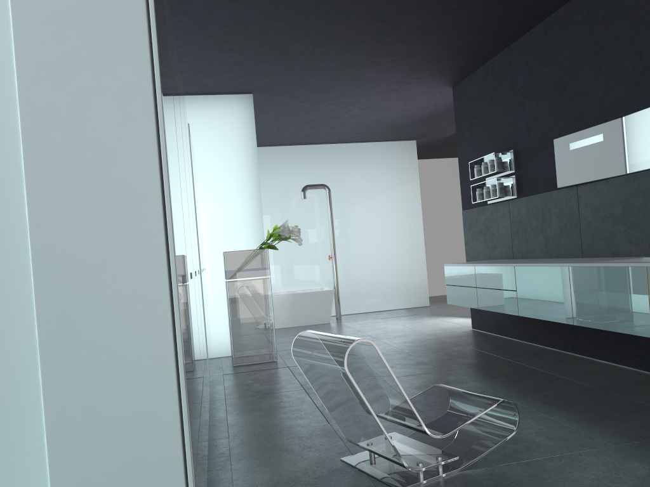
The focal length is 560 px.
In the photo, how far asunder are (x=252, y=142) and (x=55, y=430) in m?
6.93

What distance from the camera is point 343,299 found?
12347mm

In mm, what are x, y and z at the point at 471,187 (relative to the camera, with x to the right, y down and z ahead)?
(2048, -958, 7877)

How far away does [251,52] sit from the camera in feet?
21.7

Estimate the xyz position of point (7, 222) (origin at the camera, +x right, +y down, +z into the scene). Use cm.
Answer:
(-81, -9, 144)

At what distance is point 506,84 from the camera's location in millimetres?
7235

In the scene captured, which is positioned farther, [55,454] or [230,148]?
[230,148]

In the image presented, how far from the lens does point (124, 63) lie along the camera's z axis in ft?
5.43

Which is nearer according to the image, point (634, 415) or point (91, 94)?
point (91, 94)

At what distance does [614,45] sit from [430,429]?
4167 millimetres

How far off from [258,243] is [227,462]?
4677 millimetres

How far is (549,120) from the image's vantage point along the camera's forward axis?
6.41 m

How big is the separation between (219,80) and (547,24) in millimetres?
4085

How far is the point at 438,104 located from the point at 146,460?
9055 millimetres

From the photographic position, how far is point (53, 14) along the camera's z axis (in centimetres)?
162

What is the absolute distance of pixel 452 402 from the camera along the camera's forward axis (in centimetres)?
369

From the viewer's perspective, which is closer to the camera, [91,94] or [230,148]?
[91,94]

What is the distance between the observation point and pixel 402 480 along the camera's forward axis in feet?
10.5

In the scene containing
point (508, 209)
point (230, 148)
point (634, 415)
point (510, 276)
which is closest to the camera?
point (634, 415)

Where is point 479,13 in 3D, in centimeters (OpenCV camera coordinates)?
(166, -260, 603)

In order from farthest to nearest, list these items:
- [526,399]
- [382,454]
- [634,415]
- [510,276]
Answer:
[510,276], [526,399], [634,415], [382,454]

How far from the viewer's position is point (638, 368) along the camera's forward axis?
5350mm

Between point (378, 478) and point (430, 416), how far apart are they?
55 cm
